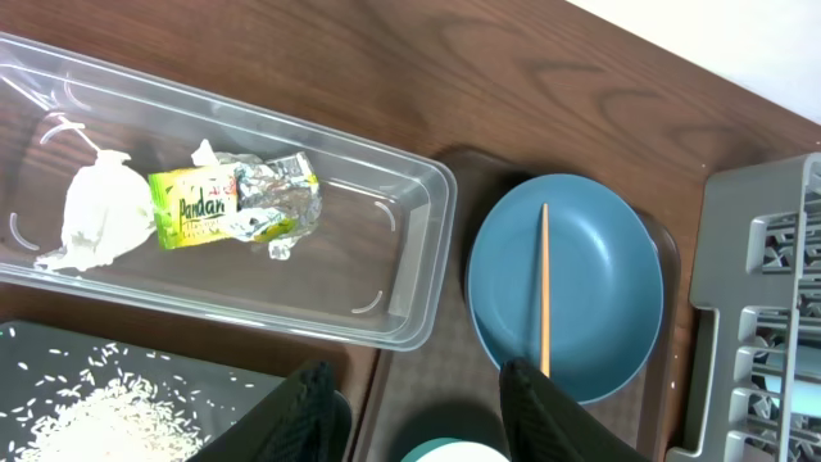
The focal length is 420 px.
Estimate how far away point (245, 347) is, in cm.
33.3
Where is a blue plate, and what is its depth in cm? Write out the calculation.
Pixel: (606, 270)
Endpoints: (475, 243), (660, 324)
Apparent span = sqrt((660 - 475)^2 + (324 - 243)^2) = 202 px
Physical span: about 18.7 cm
Depth = focal length * physical span / apparent span = 420 * 18.7 / 202 = 38.9 cm
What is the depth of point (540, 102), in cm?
44.3
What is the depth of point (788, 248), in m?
0.384
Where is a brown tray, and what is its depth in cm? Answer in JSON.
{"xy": [434, 389], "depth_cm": 36.8}
